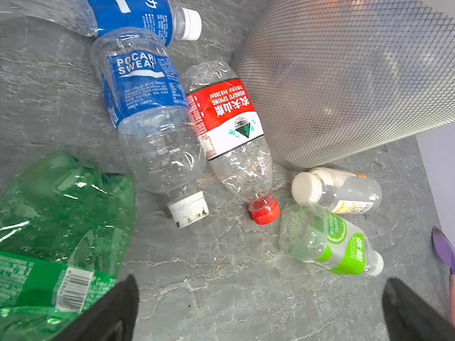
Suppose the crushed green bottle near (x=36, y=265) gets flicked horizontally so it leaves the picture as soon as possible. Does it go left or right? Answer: Left.
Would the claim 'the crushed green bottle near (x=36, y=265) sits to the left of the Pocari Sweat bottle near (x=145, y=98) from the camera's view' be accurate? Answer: Yes.
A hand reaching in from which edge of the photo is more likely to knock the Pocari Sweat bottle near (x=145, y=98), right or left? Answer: Left.
